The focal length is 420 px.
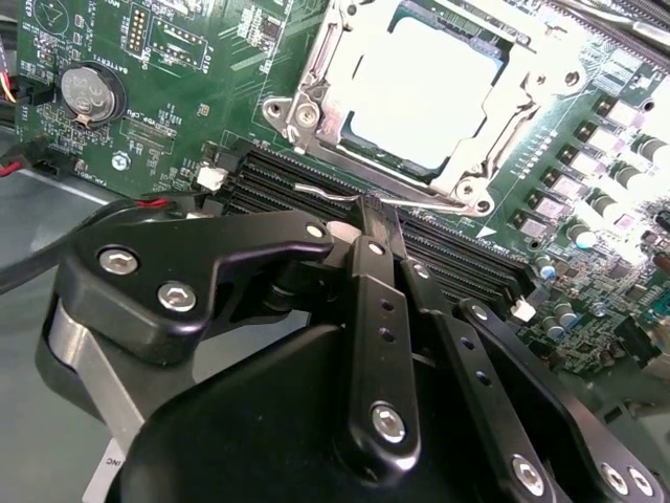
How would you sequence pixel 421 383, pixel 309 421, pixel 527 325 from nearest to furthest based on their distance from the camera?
1. pixel 309 421
2. pixel 421 383
3. pixel 527 325

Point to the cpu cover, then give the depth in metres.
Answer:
(313, 73), 0.147 metres

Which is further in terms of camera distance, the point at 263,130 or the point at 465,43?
the point at 263,130

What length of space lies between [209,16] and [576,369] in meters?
0.242

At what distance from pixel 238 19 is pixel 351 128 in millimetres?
54

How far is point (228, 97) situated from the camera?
15.8 centimetres

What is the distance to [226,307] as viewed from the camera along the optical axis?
0.324ft

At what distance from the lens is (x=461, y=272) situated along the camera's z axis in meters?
0.190

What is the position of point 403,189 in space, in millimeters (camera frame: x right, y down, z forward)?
(29, -25, 171)

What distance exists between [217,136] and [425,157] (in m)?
0.083

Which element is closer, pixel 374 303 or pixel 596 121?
pixel 374 303

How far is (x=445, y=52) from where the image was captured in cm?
13.8

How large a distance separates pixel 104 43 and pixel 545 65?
15.9cm

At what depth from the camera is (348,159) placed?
0.542 ft

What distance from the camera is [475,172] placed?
0.161 meters

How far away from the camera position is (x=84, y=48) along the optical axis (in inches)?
5.96

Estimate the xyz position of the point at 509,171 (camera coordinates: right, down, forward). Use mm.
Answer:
(71, -31, 166)

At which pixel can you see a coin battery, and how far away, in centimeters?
(86,92), 15.4 centimeters

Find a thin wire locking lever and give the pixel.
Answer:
[439, 205]

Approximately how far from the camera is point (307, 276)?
110mm
